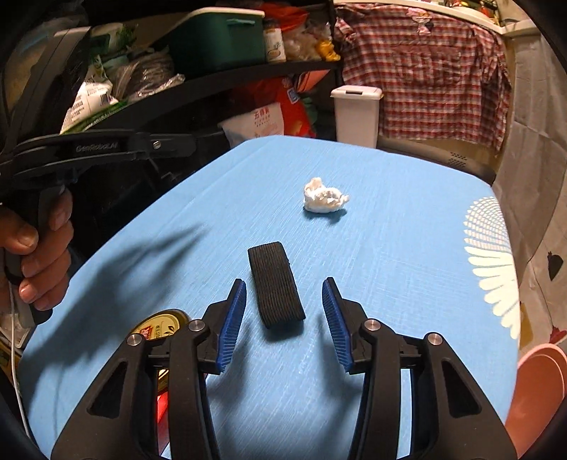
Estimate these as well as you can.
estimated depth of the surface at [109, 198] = 36.9cm
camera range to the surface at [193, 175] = 32.7cm
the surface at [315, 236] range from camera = 19.6cm
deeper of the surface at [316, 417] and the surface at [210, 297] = the surface at [210, 297]
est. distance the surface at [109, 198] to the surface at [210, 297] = 41.0cm
